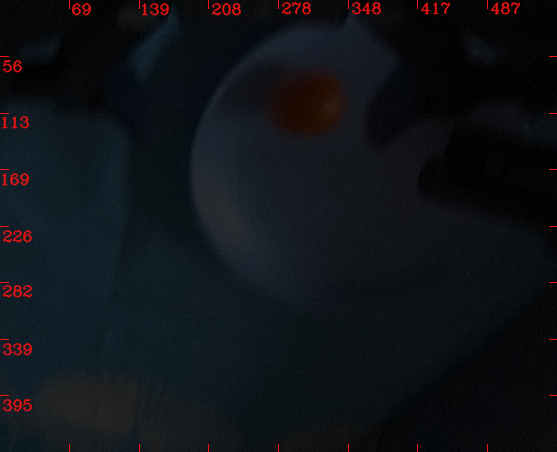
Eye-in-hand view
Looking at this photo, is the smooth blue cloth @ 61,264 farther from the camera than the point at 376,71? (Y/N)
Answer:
Y
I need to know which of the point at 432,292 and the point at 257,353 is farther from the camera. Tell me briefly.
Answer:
The point at 257,353 is further.
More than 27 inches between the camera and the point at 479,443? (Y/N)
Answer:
N
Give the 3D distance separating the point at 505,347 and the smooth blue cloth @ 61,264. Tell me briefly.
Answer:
approx 15.3 inches
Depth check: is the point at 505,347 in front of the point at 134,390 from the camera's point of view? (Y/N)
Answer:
Y
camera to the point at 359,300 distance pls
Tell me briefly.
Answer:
I'd say 11.0 inches.
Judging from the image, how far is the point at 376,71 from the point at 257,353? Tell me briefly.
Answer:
It's about 10.1 inches.
